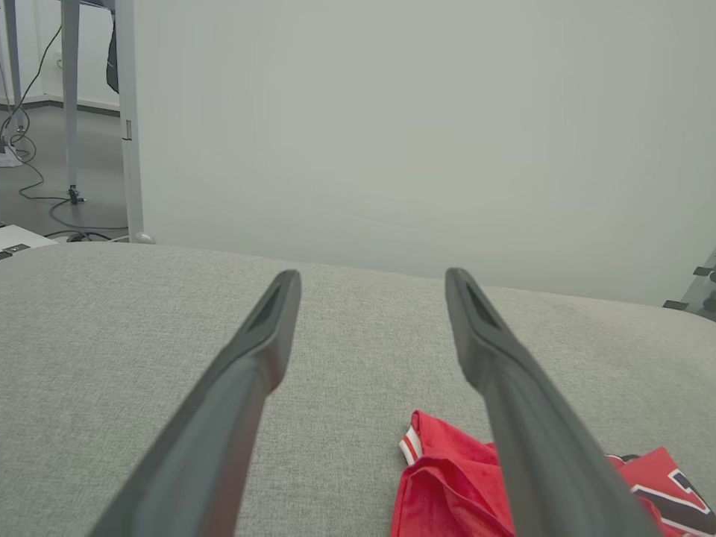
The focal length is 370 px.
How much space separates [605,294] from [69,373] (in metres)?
0.863

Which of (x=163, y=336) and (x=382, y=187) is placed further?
(x=382, y=187)

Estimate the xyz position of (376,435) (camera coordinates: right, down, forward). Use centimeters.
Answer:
(1.2, 11.2, 24.8)

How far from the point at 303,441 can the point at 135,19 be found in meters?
0.612

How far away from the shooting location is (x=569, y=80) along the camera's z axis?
1.803ft

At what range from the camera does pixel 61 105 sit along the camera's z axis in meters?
2.260

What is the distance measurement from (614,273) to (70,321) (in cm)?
86.0

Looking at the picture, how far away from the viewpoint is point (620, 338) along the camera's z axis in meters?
0.436

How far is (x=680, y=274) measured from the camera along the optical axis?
2.380 feet

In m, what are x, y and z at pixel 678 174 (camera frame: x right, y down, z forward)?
(0.571, -0.167, 0.625)

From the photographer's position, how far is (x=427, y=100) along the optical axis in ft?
1.835

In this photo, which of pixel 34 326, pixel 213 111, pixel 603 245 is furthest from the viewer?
pixel 603 245

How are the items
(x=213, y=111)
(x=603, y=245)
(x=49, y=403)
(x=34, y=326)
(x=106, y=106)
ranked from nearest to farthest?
(x=49, y=403) → (x=34, y=326) → (x=213, y=111) → (x=603, y=245) → (x=106, y=106)

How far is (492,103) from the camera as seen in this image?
564 mm

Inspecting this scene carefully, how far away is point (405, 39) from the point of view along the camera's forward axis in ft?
1.705

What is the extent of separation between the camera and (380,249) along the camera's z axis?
681 mm

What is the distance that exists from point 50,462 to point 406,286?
349 millimetres

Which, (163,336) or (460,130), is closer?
(163,336)

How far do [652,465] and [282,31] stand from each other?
0.624 metres

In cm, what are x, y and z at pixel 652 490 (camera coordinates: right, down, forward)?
(18.0, 13.6, 21.7)

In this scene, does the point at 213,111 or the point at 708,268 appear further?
the point at 708,268

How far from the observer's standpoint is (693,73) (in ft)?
1.791

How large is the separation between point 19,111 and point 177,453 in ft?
7.024
